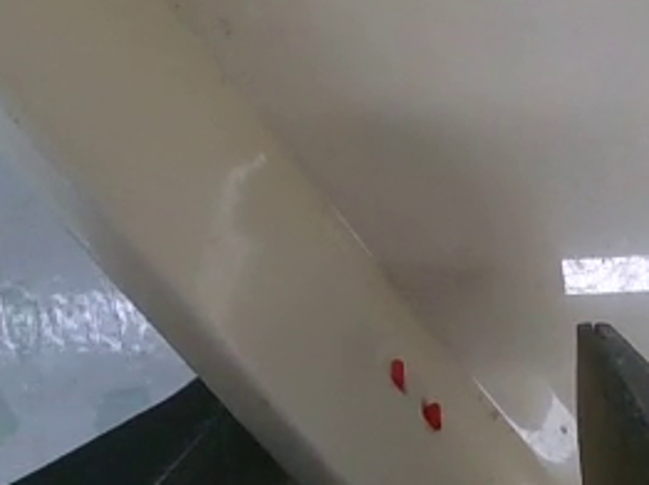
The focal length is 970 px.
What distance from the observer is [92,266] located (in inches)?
7.18

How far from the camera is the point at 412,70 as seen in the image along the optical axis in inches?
6.55

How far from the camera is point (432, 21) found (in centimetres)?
16.4

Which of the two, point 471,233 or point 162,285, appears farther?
point 471,233

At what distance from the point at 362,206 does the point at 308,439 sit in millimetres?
72

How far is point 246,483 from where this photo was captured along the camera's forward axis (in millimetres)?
106

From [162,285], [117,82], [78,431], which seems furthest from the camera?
[78,431]

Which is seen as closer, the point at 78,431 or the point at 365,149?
the point at 365,149

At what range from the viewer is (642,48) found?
0.16 metres

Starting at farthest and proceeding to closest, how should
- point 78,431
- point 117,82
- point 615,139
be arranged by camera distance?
point 78,431 → point 615,139 → point 117,82

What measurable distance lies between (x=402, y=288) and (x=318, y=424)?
0.225 feet

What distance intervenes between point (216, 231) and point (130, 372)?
0.07 m

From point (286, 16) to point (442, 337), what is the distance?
2.55 inches

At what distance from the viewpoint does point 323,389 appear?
0.12 meters

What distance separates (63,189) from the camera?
0.10m

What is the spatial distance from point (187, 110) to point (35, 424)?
78mm

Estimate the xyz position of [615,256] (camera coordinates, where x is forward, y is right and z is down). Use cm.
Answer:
(17.4, 5.4, 0.3)

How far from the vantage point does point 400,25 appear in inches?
6.47

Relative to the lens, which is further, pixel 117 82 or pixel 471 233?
pixel 471 233

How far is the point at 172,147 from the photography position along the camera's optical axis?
0.13 meters

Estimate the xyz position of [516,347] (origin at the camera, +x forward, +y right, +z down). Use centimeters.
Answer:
(18.1, 3.6, 2.0)

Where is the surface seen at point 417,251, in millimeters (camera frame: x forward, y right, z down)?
(176, 17, 1)

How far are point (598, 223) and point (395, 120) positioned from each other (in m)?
0.04
